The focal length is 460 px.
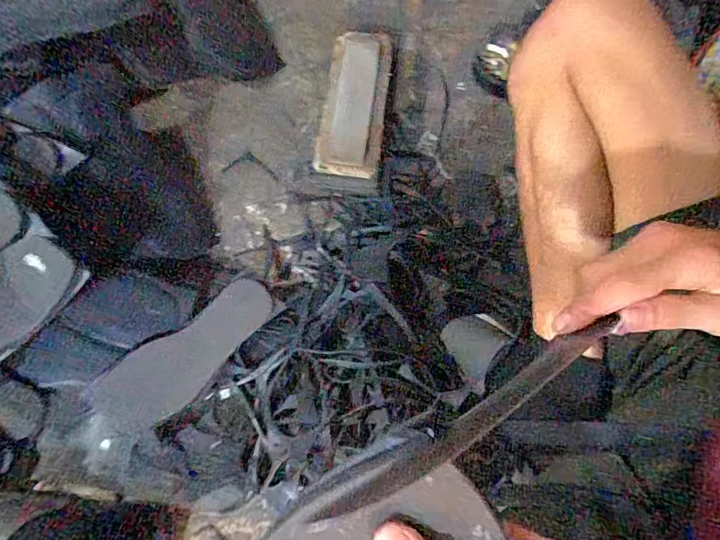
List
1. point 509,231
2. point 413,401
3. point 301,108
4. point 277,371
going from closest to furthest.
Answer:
1. point 413,401
2. point 277,371
3. point 509,231
4. point 301,108

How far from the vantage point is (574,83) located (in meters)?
0.43

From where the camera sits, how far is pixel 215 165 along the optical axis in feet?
2.21

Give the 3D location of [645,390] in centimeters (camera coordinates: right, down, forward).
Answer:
(23.6, 9.9, 37.8)

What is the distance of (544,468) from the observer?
0.40 m

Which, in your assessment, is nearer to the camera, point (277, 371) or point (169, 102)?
point (277, 371)

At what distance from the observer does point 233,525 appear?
548 millimetres

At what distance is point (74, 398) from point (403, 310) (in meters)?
0.43

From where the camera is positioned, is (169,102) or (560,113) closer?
(560,113)

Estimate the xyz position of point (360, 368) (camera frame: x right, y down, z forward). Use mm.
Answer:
(0, 116, 542)

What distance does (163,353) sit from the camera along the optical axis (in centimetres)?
57.8

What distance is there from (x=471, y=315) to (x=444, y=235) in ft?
0.40

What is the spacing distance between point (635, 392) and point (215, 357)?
0.46 m

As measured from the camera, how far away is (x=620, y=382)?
0.39 meters

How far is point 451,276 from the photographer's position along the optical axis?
60.4 cm

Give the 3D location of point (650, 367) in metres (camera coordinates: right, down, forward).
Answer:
(0.240, 0.080, 0.378)

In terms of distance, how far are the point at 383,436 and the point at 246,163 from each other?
42.8cm

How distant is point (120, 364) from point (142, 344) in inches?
1.43

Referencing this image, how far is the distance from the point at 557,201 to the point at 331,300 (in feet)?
0.97

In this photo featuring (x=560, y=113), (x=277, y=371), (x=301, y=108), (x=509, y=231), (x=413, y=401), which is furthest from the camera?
(x=301, y=108)

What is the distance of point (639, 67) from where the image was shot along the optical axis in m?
0.42

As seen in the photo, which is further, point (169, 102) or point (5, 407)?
point (169, 102)

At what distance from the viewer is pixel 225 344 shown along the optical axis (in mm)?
583
